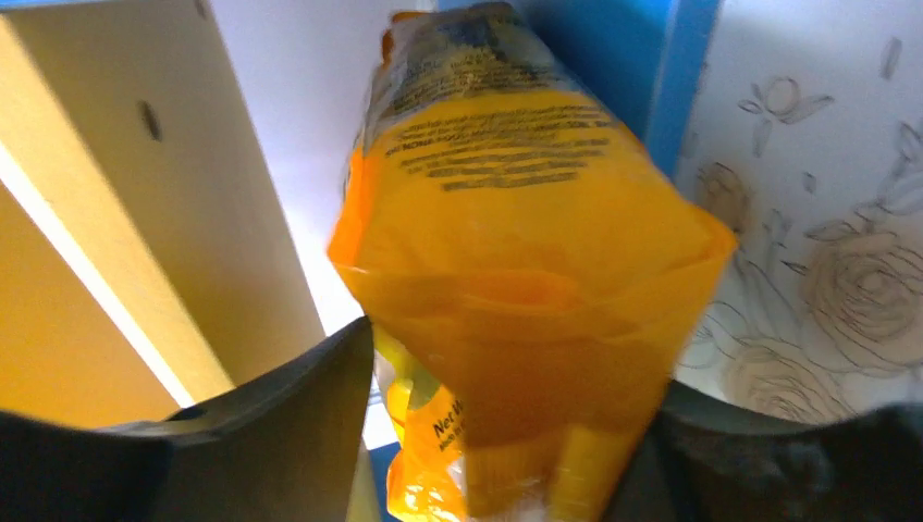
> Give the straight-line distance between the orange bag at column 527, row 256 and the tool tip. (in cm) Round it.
8
